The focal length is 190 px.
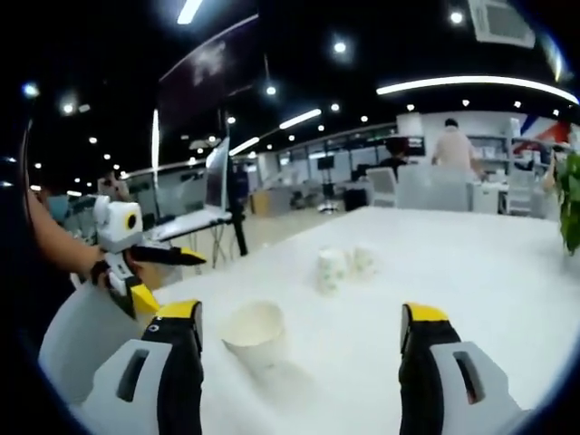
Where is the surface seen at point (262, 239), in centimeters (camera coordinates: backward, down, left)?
(-352.8, 35.6, 68.5)

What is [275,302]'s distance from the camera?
362mm

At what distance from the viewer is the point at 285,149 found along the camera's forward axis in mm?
5501

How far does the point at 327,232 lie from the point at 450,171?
31.44 inches

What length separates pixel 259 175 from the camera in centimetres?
565.7

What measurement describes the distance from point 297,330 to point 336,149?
5686 mm

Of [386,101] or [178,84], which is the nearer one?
[178,84]

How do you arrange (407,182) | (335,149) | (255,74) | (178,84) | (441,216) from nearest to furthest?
1. (255,74)
2. (178,84)
3. (441,216)
4. (407,182)
5. (335,149)

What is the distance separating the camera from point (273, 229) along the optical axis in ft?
13.396

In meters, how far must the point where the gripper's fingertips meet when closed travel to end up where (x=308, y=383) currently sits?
0.150

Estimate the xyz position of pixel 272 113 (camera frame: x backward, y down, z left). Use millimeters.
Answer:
(-4305, -2707, 680)

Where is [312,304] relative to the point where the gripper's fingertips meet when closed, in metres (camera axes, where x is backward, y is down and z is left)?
(-0.212, 0.104, -0.013)

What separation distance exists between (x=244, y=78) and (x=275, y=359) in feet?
2.178

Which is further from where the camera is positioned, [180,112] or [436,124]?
[436,124]

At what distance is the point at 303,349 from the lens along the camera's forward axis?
9.15 inches

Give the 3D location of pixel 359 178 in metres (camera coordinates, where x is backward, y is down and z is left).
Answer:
(-4.908, -1.117, -1.612)

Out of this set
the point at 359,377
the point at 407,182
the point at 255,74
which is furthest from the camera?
the point at 407,182

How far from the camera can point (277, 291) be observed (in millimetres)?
400

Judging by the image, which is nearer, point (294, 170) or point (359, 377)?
point (359, 377)

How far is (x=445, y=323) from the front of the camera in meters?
0.064

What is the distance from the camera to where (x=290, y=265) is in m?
0.522

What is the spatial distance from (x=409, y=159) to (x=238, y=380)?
3165 mm

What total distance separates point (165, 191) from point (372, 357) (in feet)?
21.465

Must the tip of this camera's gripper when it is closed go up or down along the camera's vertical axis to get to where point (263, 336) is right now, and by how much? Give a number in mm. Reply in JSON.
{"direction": "down", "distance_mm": 61}

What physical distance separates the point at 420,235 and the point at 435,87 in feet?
15.659

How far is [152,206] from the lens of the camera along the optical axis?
478.6 cm

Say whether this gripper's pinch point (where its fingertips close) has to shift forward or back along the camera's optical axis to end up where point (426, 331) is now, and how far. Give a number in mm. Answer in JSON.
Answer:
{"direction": "back", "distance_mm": 64}
